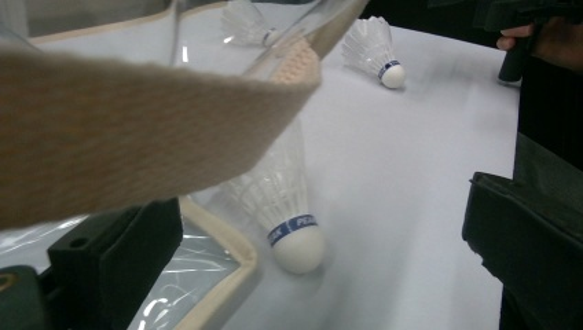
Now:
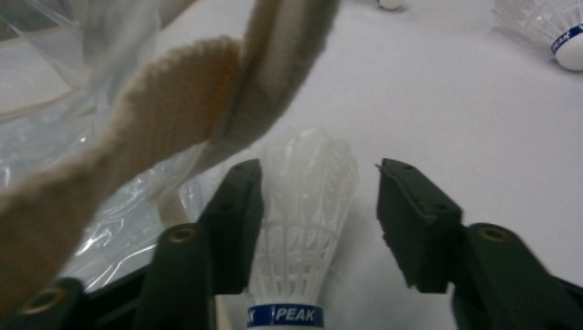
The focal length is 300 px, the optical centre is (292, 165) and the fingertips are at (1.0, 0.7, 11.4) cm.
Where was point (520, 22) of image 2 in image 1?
[359, 62]
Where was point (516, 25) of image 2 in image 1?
[357, 63]
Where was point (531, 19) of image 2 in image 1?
[365, 60]
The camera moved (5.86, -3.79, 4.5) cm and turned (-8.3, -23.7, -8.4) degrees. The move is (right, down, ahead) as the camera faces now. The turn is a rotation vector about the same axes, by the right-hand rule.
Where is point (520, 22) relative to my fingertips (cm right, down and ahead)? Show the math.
In image 1: (359, 62)
Lens distortion: small
Without the rotation = (359, 62) rotated by (8.3, 23.7, 8.4) degrees = (548, 4)
Shift in x = 548 − 520 = 28 px
Pixels from centre = 548 − 292 = 256 px
Depth = (focal length × move right − pixels from centre × move ahead) / shift = (300 × 5.86 − 256 × 4.5) / 28 = (1758 − 1152) / 28 = 606 / 28 = 21.6 cm
Right of the camera ≈ 16.6 cm
Down from the camera ≈ -10.4 cm
Offset = (right, down, depth) − fingertips = (16.6, -10.4, 21.6) − (1.0, 0.7, 11.4) = (15.6, -11.1, 10.2) cm
If I closed now, would that point be between the fingertips? no
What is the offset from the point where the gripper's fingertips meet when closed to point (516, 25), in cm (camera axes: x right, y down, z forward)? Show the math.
In image 1: (357, 63)
Lens distortion: small
Without the rotation = (357, 63) rotated by (8.3, 23.7, 8.4) degrees = (545, 6)
Shift in x = 545 − 516 = 29 px
Pixels from centre = 545 − 292 = 253 px
Depth = (focal length × move right − pixels from centre × move ahead) / shift = (300 × 5.86 − 253 × 4.5) / 29 = (1758 − 1138.5) / 29 = 619.5 / 29 = 21.4 cm
Right of the camera ≈ 16.2 cm
Down from the camera ≈ -10.1 cm
Offset = (right, down, depth) − fingertips = (16.2, -10.1, 21.4) − (1.0, 0.7, 11.4) = (15.2, -10.8, 10.0) cm
If I closed now, would that point be between the fingertips? no
